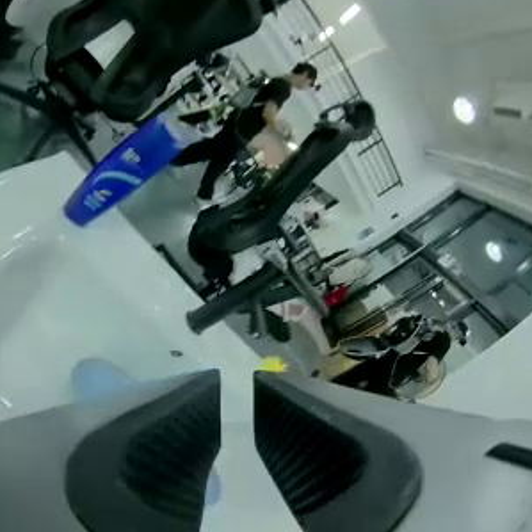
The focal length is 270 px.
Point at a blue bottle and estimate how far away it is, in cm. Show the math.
Pixel: (148, 150)
Edge pixels: (108, 153), (134, 187)
Size in the image = sqrt((134 - 108)^2 + (187 - 153)^2) = 43 px
True size: about 5.1 cm
Distance = focal length * true size / size in the image = 270 * 5.1 / 43 = 32.0 cm
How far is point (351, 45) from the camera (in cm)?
472.6
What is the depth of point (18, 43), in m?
0.913
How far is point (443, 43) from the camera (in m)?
3.423
